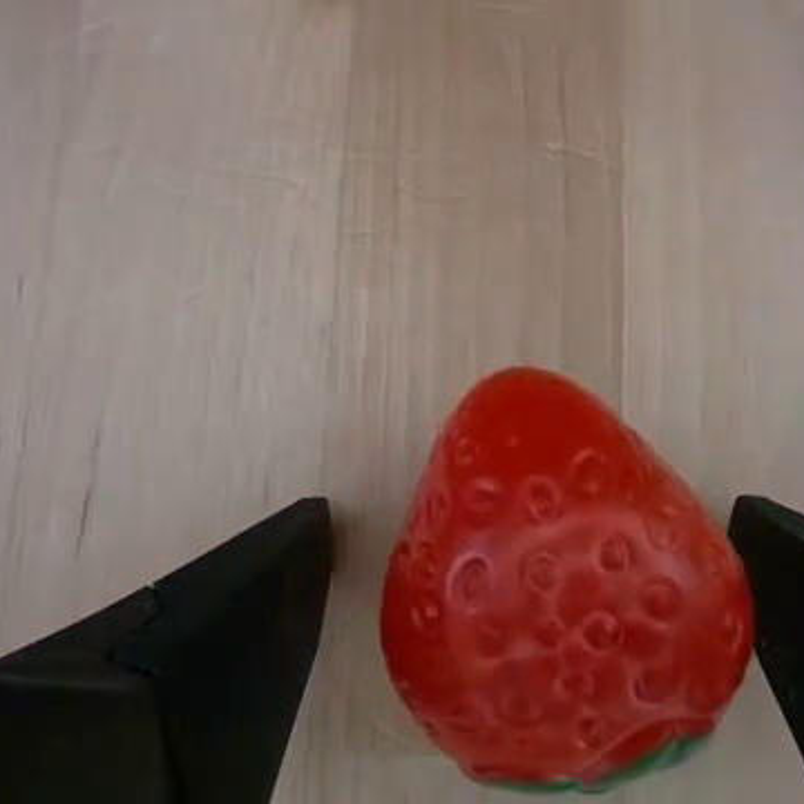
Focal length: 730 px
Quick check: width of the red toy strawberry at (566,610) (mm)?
roughly 39 millimetres
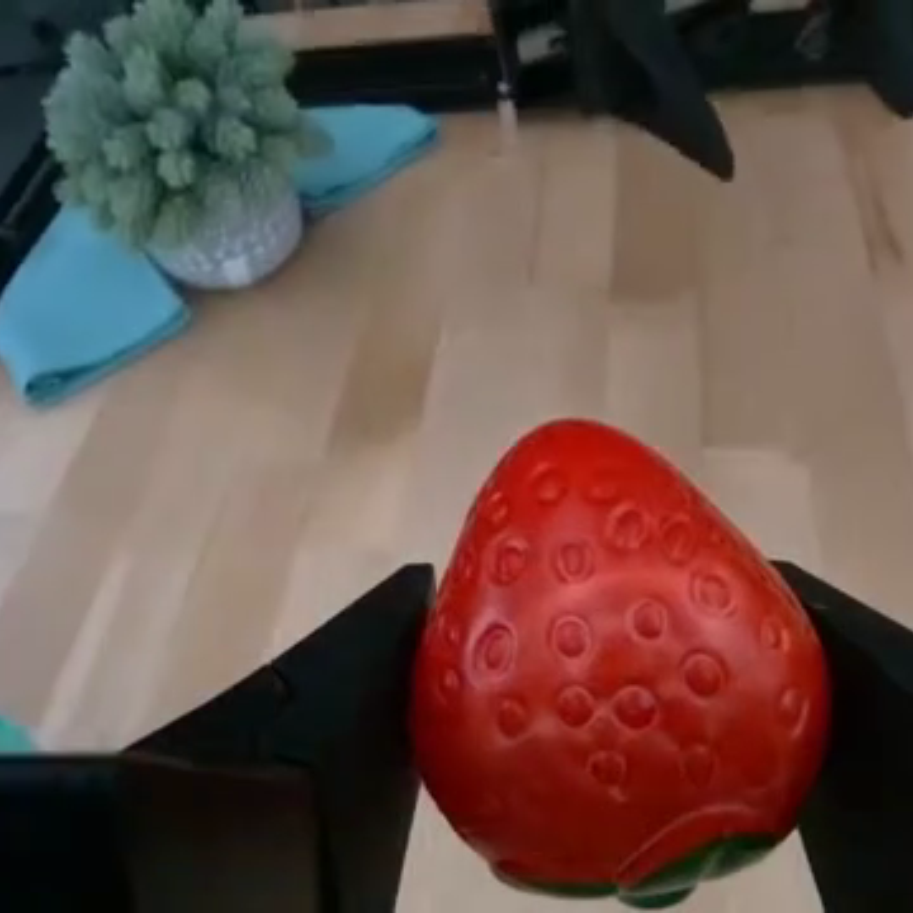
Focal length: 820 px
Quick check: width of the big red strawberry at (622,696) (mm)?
roughly 41 millimetres
